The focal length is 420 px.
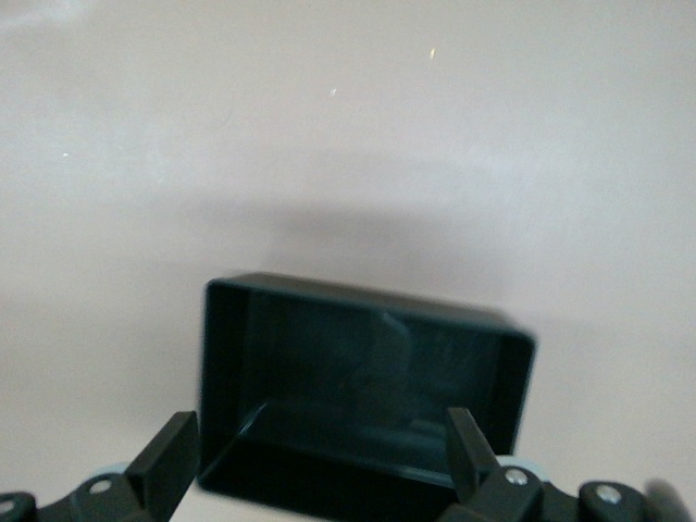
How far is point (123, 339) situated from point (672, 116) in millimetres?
696

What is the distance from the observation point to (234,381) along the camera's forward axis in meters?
0.52

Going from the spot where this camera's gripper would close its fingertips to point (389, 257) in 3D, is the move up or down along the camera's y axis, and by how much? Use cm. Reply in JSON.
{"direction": "up", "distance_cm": 6.6}

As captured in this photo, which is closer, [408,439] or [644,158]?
[644,158]

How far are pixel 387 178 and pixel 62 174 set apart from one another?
428 millimetres

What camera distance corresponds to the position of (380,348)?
50.4cm

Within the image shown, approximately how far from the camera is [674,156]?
1.376ft

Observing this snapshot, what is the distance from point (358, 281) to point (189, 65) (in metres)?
0.33

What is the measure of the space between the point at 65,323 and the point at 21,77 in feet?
1.07

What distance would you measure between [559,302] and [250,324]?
1.194 feet

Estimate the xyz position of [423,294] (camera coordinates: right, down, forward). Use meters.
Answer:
(0.084, 0.037, 0.489)

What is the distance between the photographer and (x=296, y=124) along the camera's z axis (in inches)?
19.05

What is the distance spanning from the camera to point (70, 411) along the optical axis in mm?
606

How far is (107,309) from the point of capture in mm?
568

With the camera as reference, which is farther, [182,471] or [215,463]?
[215,463]

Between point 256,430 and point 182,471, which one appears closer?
point 182,471

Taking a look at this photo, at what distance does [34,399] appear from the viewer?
61.3 cm

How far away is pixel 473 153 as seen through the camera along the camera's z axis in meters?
0.45

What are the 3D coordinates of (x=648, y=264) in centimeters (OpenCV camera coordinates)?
(31.4, 0.2, 43.9)

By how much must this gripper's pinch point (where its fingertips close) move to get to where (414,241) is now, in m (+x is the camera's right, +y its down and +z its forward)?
(0.084, -0.083, 0.317)

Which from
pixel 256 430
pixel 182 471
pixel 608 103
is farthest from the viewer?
pixel 256 430

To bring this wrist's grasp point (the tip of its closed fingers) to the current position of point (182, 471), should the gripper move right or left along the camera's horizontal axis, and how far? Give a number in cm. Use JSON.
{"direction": "left", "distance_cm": 4.3}

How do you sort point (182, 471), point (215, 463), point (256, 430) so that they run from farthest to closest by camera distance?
1. point (256, 430)
2. point (215, 463)
3. point (182, 471)

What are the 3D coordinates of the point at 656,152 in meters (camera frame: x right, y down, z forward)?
(0.310, -0.111, 0.422)

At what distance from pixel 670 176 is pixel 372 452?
1.492 ft

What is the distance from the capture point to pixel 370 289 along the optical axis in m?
0.50

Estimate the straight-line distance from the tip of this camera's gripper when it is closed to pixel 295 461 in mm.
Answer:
409
